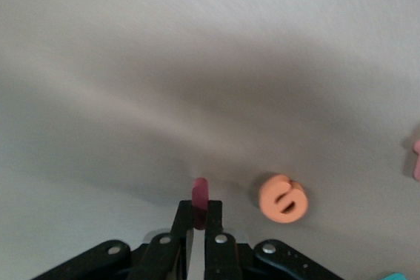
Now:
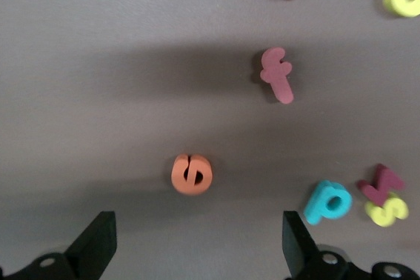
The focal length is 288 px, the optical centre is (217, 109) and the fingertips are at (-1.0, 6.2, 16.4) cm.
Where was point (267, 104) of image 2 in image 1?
[401, 175]
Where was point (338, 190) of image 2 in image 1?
out of view
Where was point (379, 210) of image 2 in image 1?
out of view
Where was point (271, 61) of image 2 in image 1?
out of view
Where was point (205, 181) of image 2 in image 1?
[293, 214]
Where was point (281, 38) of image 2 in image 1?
out of view
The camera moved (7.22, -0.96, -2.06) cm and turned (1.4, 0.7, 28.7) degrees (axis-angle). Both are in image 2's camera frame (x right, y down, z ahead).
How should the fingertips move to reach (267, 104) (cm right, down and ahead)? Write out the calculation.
Same point in image 1: (401, 175)
Lens distortion: small
Without the rotation = (401, 175) rotated by (-1.4, -0.7, -28.7) degrees = (407, 86)
Parallax in x = 407 - 267 = 140 px
Pixels from centre = 407 - 217 = 190 px
Depth = (focal length * move right - pixels from centre * move ahead) / parallax = (288 * 7.22 - 190 * (-2.06)) / 140 = (2079.36 - (-391.4)) / 140 = 2470.76 / 140 = 17.6 cm
Right of the camera = (x - centre x) * depth / focal length = (267 - 217) * 17.6 / 288 = 3.1 cm
Down from the camera = (y - centre y) * depth / focal length = (104 - 109) * 17.6 / 288 = -0.3 cm
From the fingertips = (right, down, depth) - fingertips = (3.1, -0.3, 17.6) - (-1.0, 6.2, 16.4) = (4.1, -6.5, 1.2) cm
Is that point where the fingertips would close? no
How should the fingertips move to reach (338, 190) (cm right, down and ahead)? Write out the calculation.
Same point in image 1: out of view, so can't triangulate
Depth ~ 18.9 cm
Right of the camera = (x - centre x) * depth / focal length = (338 - 217) * 18.9 / 288 = 7.9 cm
Down from the camera = (y - centre y) * depth / focal length = (190 - 109) * 18.9 / 288 = 5.3 cm
From the fingertips = (right, down, depth) - fingertips = (7.9, 5.3, 18.9) - (-1.0, 6.2, 16.4) = (8.9, -0.9, 2.5) cm
Is that point where the fingertips would close? no
